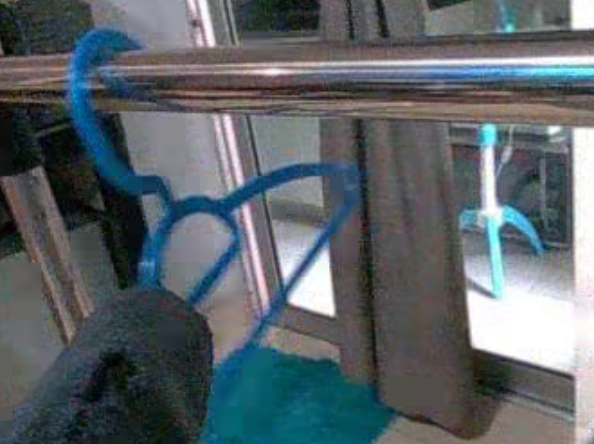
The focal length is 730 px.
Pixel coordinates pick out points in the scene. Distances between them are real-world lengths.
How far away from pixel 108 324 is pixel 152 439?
0.62 inches

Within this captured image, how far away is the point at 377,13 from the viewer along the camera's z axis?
108.5 centimetres

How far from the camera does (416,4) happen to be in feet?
3.516

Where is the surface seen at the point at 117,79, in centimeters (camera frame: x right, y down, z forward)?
(-6.4, -5.1, 27.0)

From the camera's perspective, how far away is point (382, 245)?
1.181 metres

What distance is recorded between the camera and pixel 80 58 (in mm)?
272

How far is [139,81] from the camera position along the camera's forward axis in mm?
265

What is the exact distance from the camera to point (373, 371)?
1.323 meters

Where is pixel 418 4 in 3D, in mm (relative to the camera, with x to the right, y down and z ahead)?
(180, -322, 1075)

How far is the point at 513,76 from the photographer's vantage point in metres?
0.174

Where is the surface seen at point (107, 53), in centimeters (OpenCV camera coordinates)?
(-6.9, -6.1, 27.3)

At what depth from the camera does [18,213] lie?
37.4 cm

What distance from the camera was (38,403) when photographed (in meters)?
0.071
